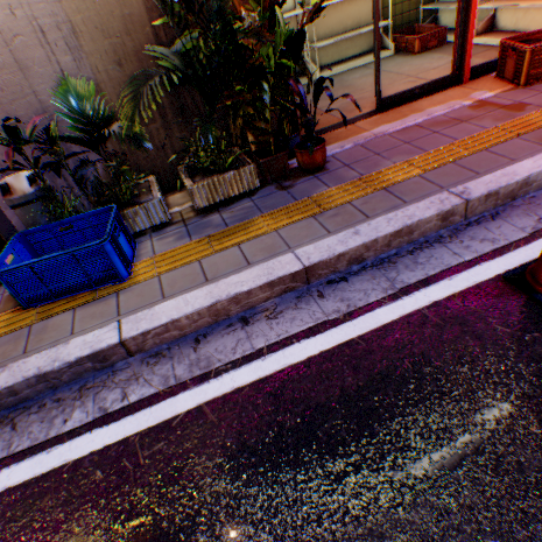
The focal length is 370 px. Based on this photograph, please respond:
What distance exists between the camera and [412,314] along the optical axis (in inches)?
95.1

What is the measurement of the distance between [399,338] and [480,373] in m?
0.48

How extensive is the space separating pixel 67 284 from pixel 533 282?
11.0 feet

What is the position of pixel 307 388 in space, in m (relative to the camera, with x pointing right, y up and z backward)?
(0.21, -0.70, -2.13)

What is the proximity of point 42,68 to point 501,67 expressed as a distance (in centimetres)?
504

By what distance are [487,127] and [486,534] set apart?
12.2 feet

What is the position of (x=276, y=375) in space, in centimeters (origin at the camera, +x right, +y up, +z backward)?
(4, -66, -225)

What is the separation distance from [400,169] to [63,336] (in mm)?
3175

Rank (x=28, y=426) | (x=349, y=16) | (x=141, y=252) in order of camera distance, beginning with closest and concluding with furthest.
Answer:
(x=28, y=426) → (x=141, y=252) → (x=349, y=16)

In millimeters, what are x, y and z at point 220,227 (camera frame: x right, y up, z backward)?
(-456, 374, -3447)

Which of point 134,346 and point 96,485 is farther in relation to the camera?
point 134,346

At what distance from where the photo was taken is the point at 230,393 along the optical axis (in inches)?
87.6

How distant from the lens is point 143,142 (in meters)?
3.18

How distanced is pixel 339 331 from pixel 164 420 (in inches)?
48.2

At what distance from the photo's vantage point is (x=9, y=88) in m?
3.42

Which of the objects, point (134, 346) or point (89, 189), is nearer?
point (134, 346)

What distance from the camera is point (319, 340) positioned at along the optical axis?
7.89ft

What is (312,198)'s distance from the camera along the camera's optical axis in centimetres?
349

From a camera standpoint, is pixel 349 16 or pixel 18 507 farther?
pixel 349 16

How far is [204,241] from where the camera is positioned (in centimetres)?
331

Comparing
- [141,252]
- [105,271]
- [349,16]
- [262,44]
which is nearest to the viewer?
[105,271]

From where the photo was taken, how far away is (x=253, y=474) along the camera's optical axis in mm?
1798

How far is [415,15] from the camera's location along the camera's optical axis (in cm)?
737
